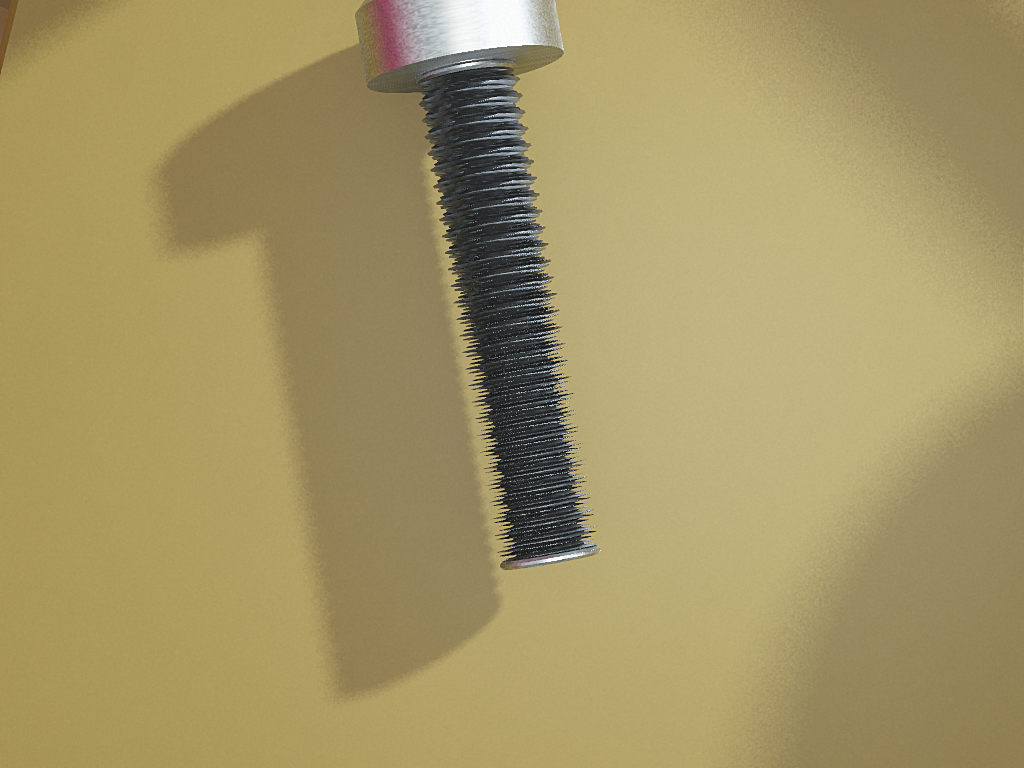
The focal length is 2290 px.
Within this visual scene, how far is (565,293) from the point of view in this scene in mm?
453

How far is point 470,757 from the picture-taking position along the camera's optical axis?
450 millimetres

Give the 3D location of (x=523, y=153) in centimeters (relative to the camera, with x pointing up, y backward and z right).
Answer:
(4.4, -43.4, 0.2)

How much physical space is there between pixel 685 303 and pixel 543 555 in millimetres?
62

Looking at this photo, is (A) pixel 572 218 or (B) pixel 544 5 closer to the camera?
(B) pixel 544 5

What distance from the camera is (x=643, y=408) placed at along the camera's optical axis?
45.3 centimetres

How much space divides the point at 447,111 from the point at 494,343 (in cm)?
4.4

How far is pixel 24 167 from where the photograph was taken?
0.455 metres

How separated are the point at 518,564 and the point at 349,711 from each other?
5.2 centimetres

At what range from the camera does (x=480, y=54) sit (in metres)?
0.422

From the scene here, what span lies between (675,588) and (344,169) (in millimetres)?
105

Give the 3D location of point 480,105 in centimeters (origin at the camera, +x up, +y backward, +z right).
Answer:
(5.2, -42.8, -0.6)

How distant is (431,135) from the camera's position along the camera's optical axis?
1.422 ft

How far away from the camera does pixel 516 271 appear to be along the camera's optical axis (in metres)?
0.426

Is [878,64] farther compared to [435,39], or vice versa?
[878,64]

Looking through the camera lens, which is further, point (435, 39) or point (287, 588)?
point (287, 588)

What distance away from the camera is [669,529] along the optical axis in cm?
45.2
